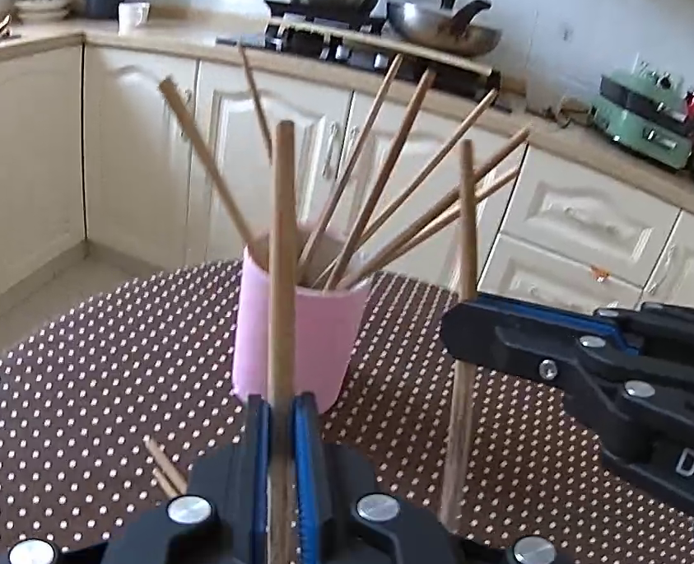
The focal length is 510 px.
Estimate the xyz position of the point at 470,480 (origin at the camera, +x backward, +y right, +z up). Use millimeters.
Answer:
(-325, 88, -135)

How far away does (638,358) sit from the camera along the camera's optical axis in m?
0.11

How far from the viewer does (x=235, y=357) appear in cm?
34.1

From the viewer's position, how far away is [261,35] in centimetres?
131.8

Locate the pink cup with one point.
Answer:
(300,341)

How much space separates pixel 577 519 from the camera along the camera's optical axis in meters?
0.31

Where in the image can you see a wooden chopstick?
(284,267)

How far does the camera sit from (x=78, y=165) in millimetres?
1386

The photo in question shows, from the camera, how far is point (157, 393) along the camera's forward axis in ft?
1.07

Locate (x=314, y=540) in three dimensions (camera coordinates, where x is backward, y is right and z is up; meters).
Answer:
(-0.074, -0.004, -0.041)

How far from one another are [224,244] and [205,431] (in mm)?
1133

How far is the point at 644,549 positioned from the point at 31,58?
1.48m

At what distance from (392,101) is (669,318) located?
1009 mm

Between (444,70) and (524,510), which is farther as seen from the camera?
(444,70)

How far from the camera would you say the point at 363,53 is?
116.2 cm

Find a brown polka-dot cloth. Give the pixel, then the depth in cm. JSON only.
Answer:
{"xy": [74, 415], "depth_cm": 29.1}

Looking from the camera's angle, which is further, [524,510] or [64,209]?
[64,209]

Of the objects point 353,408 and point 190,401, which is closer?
point 190,401

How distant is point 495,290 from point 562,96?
676mm

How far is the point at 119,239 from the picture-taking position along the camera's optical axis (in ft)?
4.96
